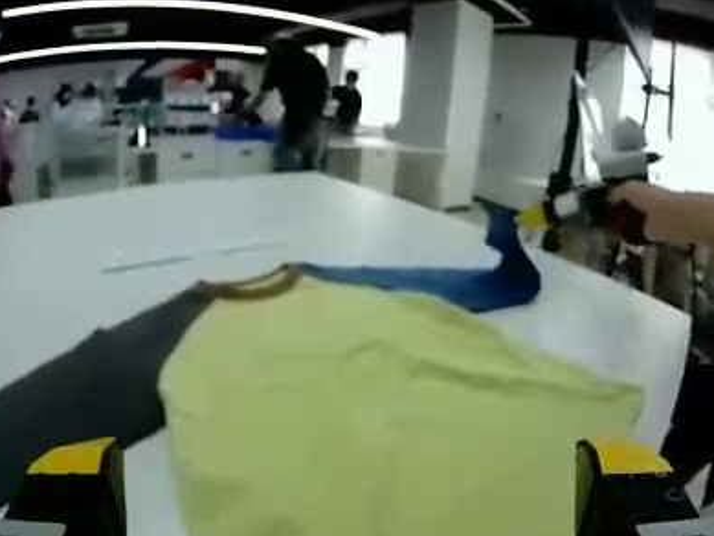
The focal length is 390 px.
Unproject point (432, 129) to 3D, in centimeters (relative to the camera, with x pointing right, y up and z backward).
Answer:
(89.3, 164.2, -436.0)

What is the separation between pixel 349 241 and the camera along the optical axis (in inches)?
24.90

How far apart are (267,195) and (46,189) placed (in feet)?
5.737

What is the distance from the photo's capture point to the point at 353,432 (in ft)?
0.808

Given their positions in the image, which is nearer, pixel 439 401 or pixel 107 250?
pixel 439 401

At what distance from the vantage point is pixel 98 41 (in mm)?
4315

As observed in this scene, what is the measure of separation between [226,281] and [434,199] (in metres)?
4.058

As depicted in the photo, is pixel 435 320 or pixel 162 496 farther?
pixel 435 320

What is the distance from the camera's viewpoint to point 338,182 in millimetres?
1150

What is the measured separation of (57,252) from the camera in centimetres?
47.5

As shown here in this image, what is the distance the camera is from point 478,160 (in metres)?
4.640

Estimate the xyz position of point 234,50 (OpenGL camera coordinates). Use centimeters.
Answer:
(-198.9, 358.7, -546.1)

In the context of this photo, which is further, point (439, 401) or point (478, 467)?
point (439, 401)

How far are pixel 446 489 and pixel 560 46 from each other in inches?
213.09

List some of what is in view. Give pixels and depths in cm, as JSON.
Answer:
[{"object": "shirt", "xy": [369, 421], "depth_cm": 25.9}]

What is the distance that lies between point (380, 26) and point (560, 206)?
575.5cm

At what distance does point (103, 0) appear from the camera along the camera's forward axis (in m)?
3.135

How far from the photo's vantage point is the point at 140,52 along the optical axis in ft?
15.653
